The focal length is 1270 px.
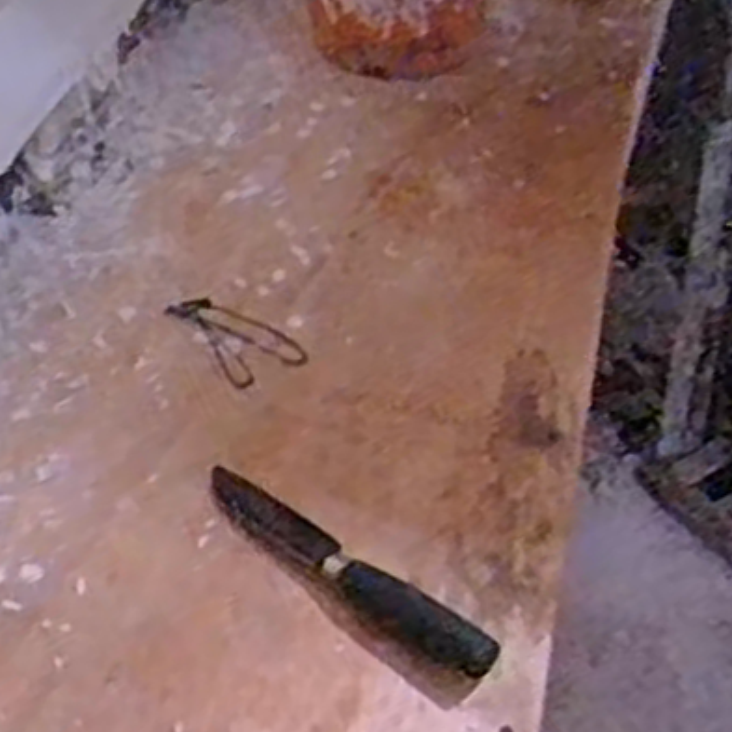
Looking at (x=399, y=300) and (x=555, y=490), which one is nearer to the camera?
(x=555, y=490)

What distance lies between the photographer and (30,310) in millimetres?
878

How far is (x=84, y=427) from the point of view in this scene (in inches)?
31.70

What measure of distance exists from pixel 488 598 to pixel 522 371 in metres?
0.21

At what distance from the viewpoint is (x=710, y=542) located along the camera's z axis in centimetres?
185.5

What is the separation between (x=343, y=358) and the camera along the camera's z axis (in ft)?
2.85

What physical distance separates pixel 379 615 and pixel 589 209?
1.443ft

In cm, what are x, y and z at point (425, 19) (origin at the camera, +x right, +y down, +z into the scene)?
(5.1, -29.6, 108.2)

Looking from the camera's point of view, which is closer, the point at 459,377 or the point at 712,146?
the point at 459,377

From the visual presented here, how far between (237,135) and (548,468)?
0.41 meters

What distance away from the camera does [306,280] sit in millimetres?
931

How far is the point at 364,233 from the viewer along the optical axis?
984 mm

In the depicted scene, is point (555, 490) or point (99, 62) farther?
point (99, 62)

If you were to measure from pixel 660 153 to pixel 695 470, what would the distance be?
17.64 inches

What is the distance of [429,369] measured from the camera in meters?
0.88

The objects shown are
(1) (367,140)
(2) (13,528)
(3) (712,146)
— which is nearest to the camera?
(2) (13,528)

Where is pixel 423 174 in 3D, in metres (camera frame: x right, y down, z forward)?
(0.047, -0.155, 1.029)

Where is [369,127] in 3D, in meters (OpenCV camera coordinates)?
(0.003, -0.204, 1.084)

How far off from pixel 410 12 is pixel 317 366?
0.38 m

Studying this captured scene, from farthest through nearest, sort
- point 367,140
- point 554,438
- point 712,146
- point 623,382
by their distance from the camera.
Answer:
1. point 623,382
2. point 712,146
3. point 367,140
4. point 554,438

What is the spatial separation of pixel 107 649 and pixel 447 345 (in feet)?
1.09

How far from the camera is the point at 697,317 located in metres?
1.83

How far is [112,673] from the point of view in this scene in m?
0.68
